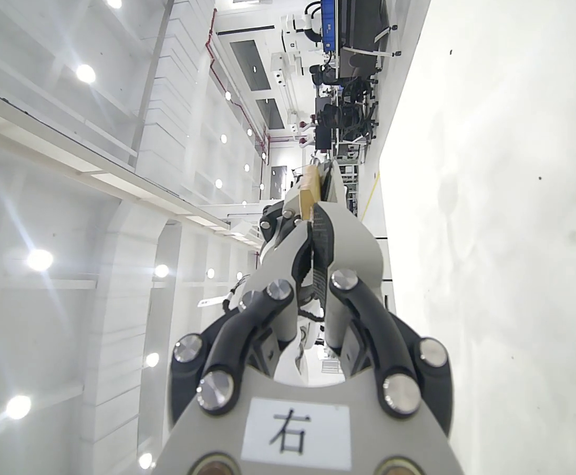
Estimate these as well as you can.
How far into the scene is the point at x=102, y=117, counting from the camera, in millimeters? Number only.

3221

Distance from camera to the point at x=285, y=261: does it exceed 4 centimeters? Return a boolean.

true

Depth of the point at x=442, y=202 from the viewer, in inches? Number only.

12

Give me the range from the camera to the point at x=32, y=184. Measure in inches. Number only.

101

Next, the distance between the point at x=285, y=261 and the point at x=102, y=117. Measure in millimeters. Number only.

4309

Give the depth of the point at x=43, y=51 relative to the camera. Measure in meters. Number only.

2.49

